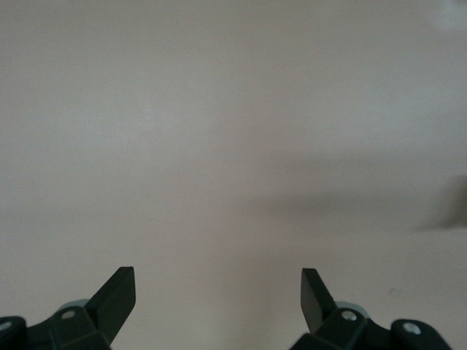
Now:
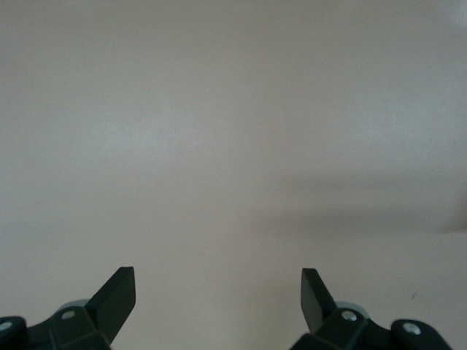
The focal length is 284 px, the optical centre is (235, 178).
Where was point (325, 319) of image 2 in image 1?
on the gripper
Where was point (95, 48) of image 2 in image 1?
[70, 46]
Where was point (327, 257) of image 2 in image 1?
[308, 257]
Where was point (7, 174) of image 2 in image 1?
out of view
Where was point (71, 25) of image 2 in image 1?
[42, 20]
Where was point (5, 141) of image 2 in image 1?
out of view
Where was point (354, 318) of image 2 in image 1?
on the gripper
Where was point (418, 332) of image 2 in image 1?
on the gripper
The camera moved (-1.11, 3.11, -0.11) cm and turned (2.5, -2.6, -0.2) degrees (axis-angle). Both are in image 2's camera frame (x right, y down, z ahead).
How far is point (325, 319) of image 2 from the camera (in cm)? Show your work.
In image 1: it moves with the camera, so can't triangulate
Estimated depth ≈ 11.2 cm
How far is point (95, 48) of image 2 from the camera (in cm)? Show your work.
In image 1: (70, 46)
Lens distortion: small
Without the rotation = (70, 46) rotated by (-2.5, 2.6, 0.2) degrees = (90, 63)
Disparity in y = 63 − 48 = 15 px
Pixels from centre = 63 − 178 = -115 px
Depth = (focal length × move down − pixels from centre × move ahead) ÷ disparity = (284 × 3.11 − (-115) × (-0.11)) ÷ 15 = (883.24 − 12.65) ÷ 15 = 870.59 ÷ 15 = 58.0 cm
